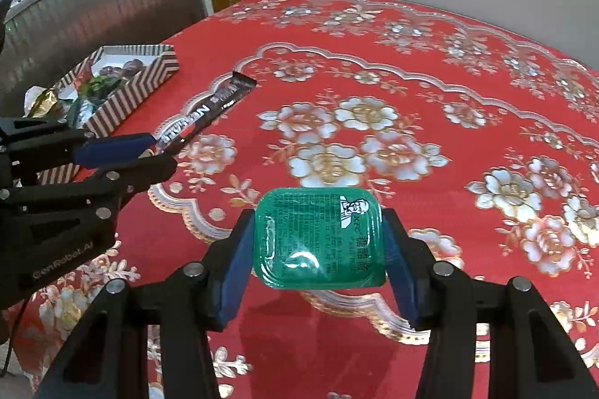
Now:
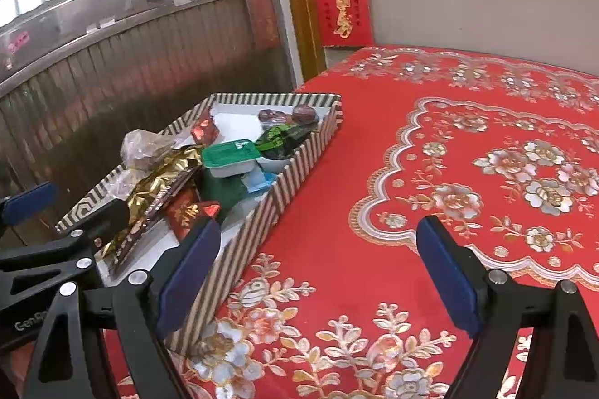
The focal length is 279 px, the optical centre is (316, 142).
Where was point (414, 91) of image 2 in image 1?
[268, 36]
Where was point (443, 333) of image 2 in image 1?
[133, 269]
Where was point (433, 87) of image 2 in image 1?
[292, 32]
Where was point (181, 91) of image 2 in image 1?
[91, 42]
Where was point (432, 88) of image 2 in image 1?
[289, 33]
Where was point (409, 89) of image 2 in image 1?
[265, 34]
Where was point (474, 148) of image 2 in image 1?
[274, 99]
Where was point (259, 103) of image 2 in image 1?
[127, 54]
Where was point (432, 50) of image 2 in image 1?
out of view
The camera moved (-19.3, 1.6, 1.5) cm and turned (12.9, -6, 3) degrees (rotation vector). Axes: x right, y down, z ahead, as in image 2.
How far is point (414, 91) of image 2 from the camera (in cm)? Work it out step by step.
Match in image 1: (268, 36)
Lens distortion: too large to triangulate
Depth by eye ≈ 42.4 cm
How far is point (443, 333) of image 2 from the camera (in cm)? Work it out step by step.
Match in image 1: (133, 269)
Lens distortion: too large to triangulate
Depth by eye ≈ 13.0 cm
